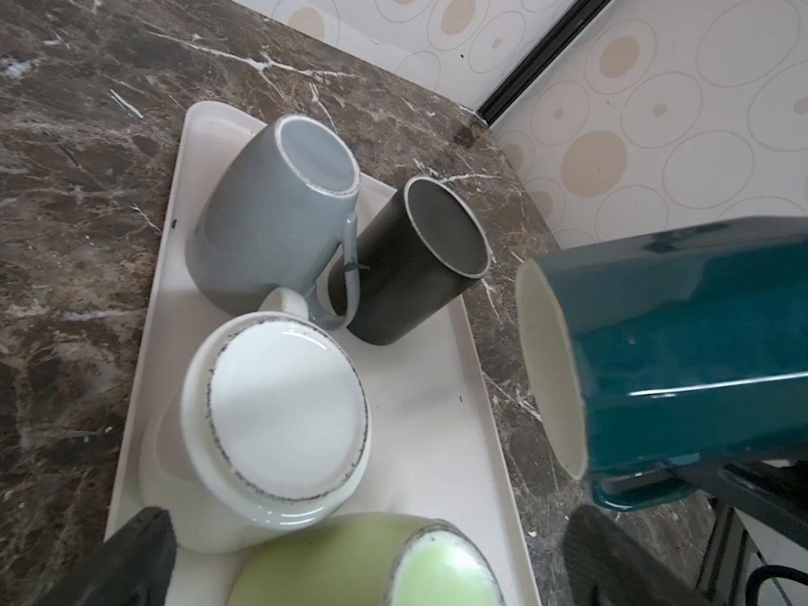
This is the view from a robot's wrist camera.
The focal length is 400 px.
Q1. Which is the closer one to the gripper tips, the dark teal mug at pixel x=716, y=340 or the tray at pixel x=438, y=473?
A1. dark teal mug

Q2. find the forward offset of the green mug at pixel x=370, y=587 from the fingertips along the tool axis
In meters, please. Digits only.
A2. 0.016

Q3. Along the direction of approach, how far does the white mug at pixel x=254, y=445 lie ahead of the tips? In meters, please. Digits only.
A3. 0.046

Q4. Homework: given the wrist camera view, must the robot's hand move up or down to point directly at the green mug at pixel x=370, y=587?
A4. down

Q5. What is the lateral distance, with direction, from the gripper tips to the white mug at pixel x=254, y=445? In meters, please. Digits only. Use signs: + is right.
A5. -0.039

